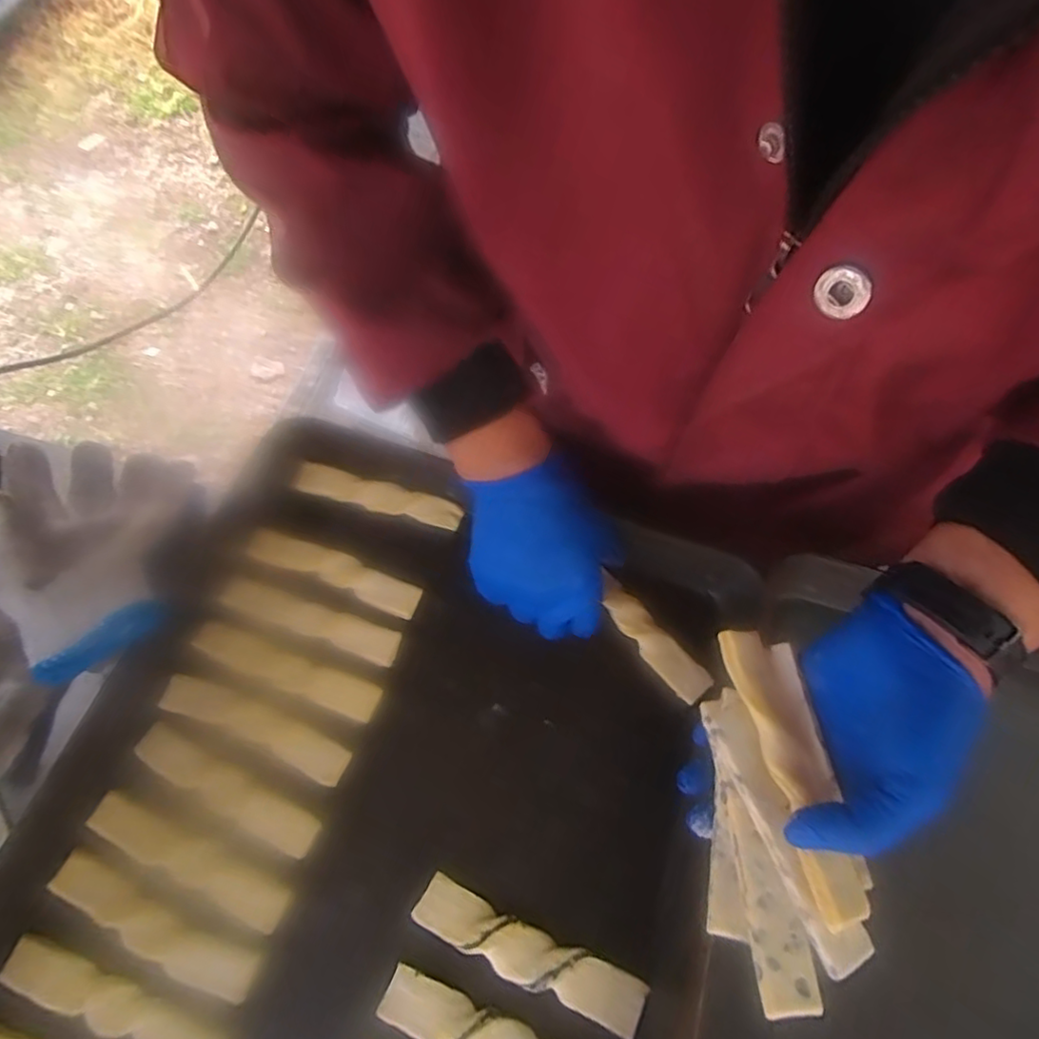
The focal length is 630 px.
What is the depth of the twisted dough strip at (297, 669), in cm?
45.9
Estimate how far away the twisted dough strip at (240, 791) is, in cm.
42.6
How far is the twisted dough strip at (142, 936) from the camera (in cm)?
38.8
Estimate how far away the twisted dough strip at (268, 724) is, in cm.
44.5
